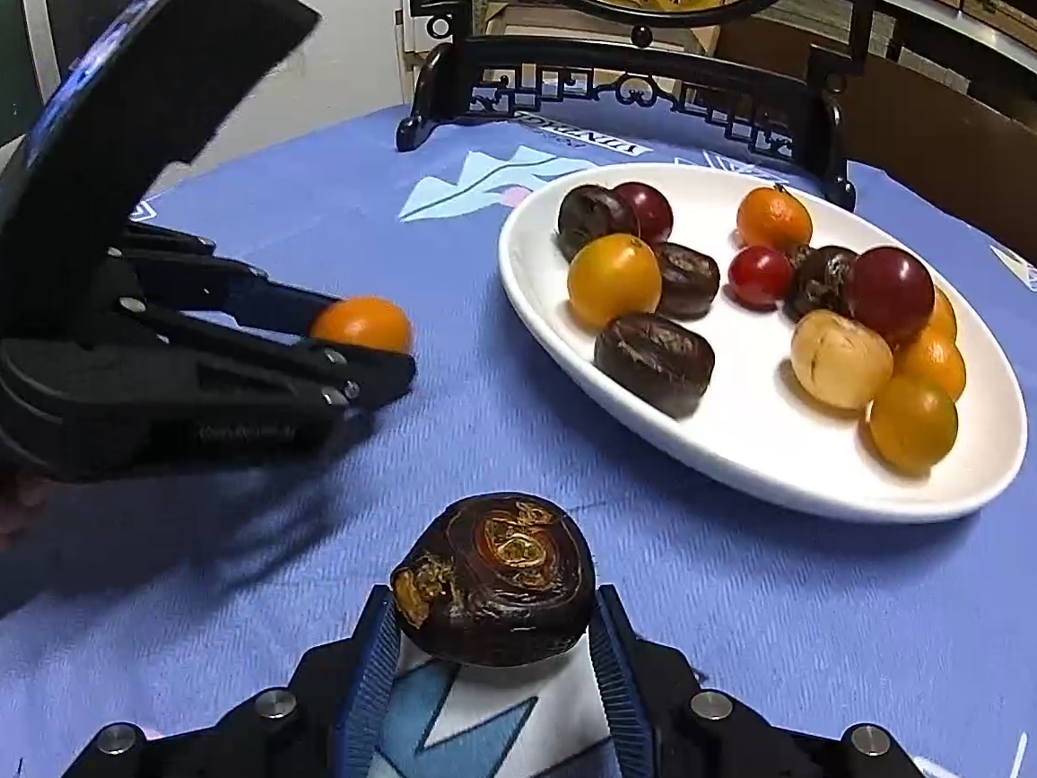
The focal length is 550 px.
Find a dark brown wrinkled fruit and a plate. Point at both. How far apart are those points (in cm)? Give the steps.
Dark brown wrinkled fruit: pixel (494, 584), depth ≈ 11.1 cm
Plate: pixel (753, 434), depth ≈ 18.3 cm
Gap across the image ≈ 9.9 cm
Depth gap = 18.3 - 11.1 = 7.2 cm
Distance = √(gap across the image² + depth gap²) = √(9.9² + 7.2²) = 12.2 cm
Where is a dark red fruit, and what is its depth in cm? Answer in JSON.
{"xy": [759, 276], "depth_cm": 22.2}
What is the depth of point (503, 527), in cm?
12.1
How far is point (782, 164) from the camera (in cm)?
41.1
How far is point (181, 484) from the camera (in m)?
0.176
